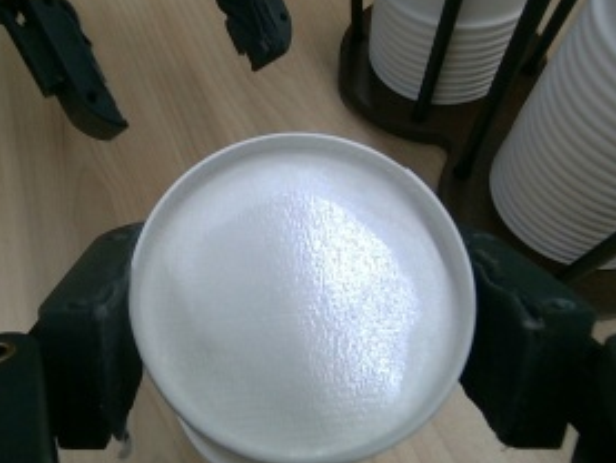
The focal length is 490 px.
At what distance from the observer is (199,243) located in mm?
81

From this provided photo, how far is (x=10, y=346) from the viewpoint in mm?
62

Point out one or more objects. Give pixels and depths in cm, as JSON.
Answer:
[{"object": "cup", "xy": [299, 299], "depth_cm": 7.9}]

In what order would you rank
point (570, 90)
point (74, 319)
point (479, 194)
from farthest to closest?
point (479, 194) > point (570, 90) > point (74, 319)

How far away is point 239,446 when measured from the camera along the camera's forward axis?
0.069 meters

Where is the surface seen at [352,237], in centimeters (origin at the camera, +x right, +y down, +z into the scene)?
(0.7, 0.1, 8.3)

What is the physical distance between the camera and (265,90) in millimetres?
281

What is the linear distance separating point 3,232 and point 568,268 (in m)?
0.269

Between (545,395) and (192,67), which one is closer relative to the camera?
(545,395)

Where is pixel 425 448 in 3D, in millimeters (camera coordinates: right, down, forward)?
(46, 86, 196)

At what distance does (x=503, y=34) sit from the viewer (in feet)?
0.719

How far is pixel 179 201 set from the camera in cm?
8.2

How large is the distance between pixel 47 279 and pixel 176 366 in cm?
19.5

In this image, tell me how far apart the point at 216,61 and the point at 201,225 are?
0.782 feet

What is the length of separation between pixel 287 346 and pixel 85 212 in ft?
0.691

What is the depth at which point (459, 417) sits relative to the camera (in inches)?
7.93

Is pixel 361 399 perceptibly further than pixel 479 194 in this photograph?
No

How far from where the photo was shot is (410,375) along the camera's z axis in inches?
2.99
